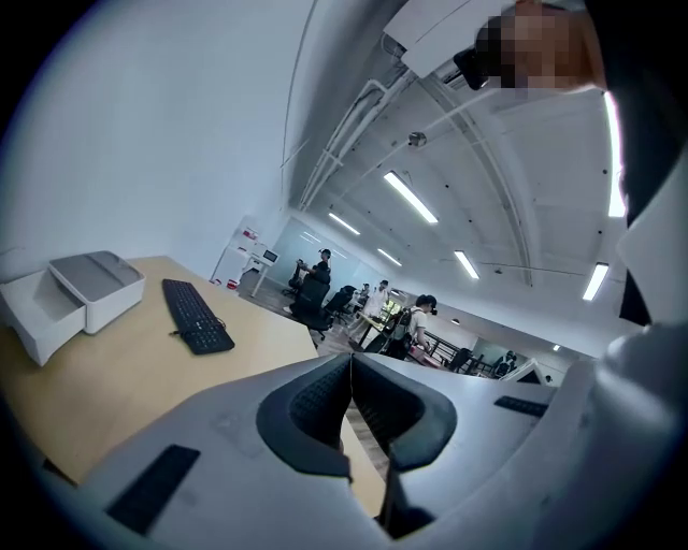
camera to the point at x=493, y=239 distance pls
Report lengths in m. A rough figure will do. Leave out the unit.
2.8
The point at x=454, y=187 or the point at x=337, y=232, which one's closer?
point at x=454, y=187
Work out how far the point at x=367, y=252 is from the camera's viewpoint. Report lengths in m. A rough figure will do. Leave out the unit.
5.2
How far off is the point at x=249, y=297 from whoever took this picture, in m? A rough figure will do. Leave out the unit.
2.7
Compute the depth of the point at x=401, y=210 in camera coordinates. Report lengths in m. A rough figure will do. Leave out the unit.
4.0
